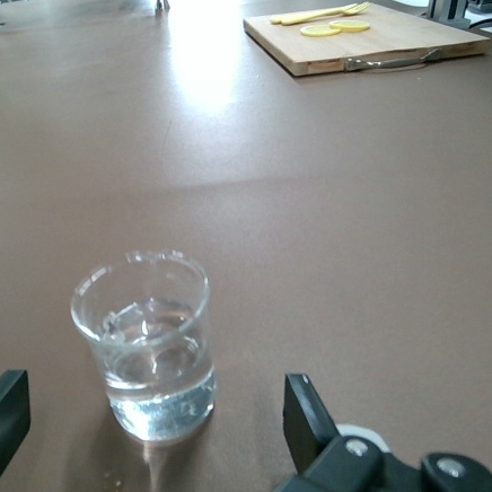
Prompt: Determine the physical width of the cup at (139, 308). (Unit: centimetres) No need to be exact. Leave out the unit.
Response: 5

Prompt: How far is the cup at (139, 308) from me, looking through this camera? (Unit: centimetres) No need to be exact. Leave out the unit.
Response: 21

